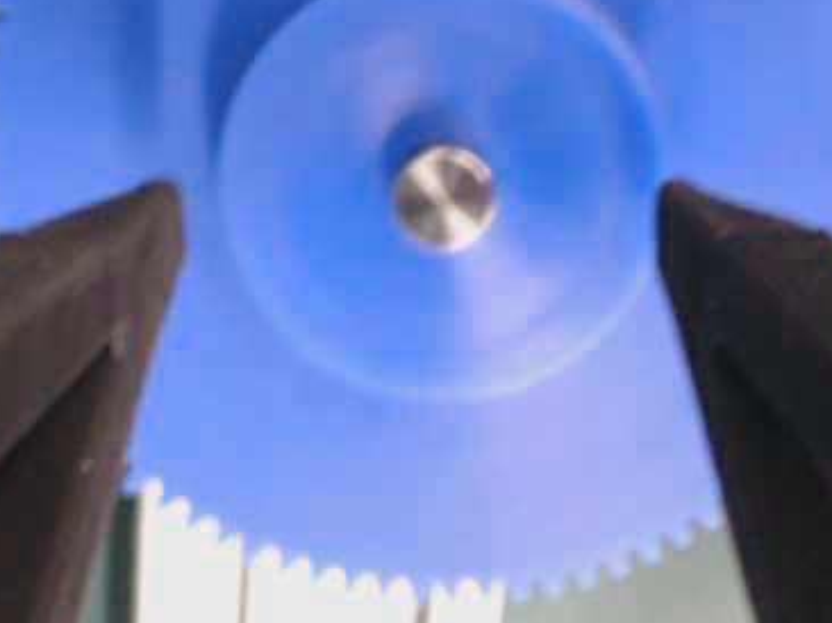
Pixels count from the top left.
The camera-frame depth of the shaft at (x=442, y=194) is 17 cm.
